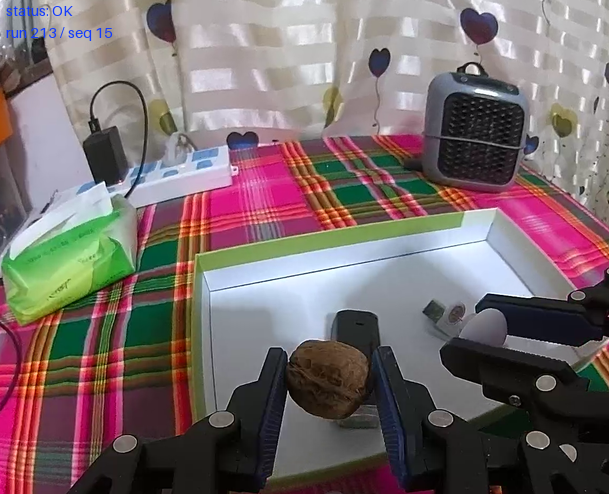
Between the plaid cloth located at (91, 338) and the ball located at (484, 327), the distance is 24.9 centimeters.
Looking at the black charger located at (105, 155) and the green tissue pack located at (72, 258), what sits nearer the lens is the green tissue pack.
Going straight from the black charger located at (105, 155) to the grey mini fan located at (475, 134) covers 41.2 centimeters.
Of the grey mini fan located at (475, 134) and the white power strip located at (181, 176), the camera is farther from the white power strip.
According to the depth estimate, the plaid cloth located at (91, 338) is 19.8 centimeters from the camera.
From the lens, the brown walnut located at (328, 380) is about 10.0 centimeters away.
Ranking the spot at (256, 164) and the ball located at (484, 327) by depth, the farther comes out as the spot at (256, 164).
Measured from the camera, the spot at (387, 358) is 10.4 centimeters away.
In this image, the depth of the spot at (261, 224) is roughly 29.8 centimeters.
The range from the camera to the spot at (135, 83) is 34.2 centimeters.
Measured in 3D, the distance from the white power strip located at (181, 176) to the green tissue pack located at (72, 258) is 15.9 centimeters.
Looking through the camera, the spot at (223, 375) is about 17.4 centimeters away.
